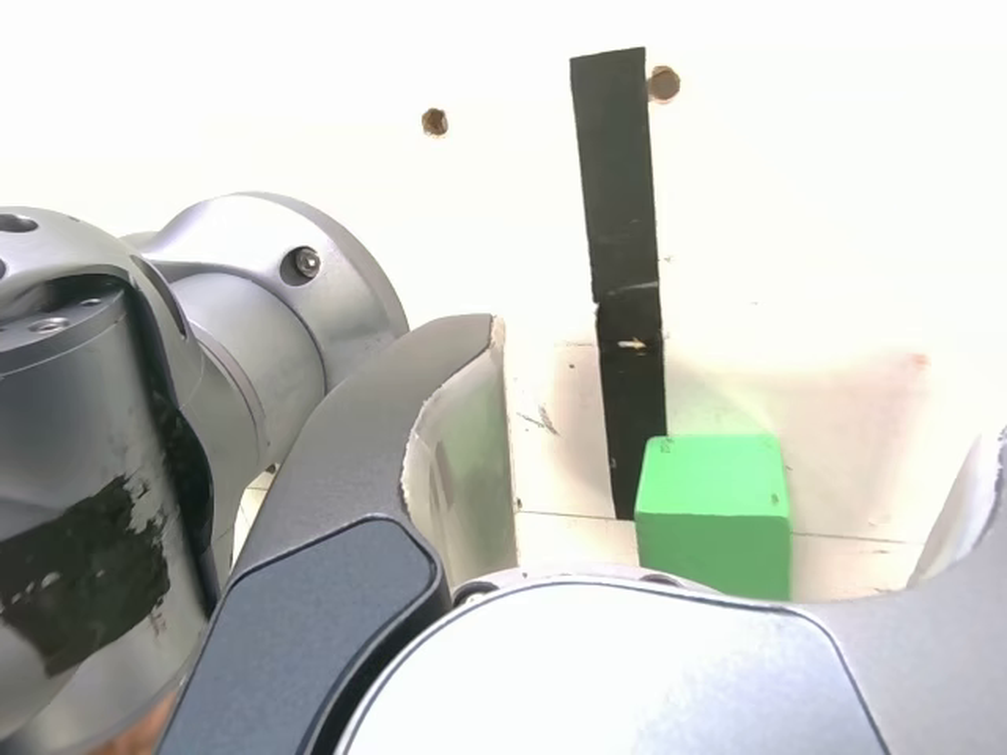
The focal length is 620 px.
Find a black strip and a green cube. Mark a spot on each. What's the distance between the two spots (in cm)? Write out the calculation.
Black strip: at (614, 189), depth ≈ 17.0 cm
Green cube: at (713, 516), depth ≈ 16.1 cm
Difference in the image plane ≈ 9.2 cm
Depth difference = 17.0 − 16.1 = 0.9 cm
Total distance = √(difference in the image plane² + depth difference²) = √(9.2² + 0.9²) = 9.2 cm
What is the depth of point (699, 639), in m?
0.055
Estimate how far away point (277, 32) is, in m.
0.178
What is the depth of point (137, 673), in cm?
14.4
